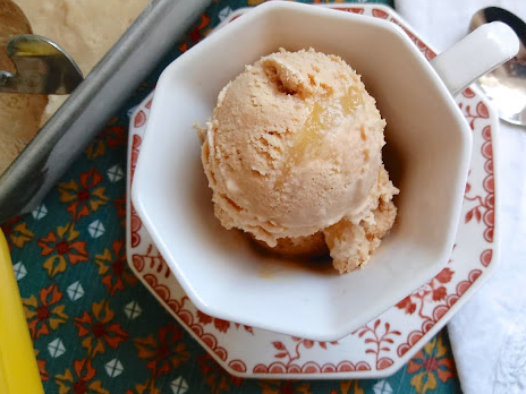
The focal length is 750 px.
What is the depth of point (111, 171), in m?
0.261
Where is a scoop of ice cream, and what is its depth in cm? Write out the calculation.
Position in the image: (297, 152)
Endpoints: (274, 54), (340, 270)
Apparent span = √((340 - 274)² + (270 - 54)²) = 226 px
True span ≈ 6.1 cm
Distance from the camera = focal length × true span / apparent span = 750 × 6.1 / 226 = 20.2 cm
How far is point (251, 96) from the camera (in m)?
0.203
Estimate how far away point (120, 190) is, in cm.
26.0
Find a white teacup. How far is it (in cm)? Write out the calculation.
Position in the image: (407, 161)
Endpoints: (169, 266), (512, 35)
Apparent span = √((512 - 169)² + (266 - 35)²) = 414 px
True span ≈ 11.8 cm
Distance from the camera = focal length × true span / apparent span = 750 × 11.8 / 414 = 21.4 cm
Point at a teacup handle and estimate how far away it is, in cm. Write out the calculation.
Position in the image: (475, 56)
Endpoints: (440, 77), (514, 32)
Apparent span = √((514 - 440)² + (77 - 32)²) = 87 px
True span ≈ 2.4 cm
Distance from the camera = focal length × true span / apparent span = 750 × 2.4 / 87 = 20.7 cm
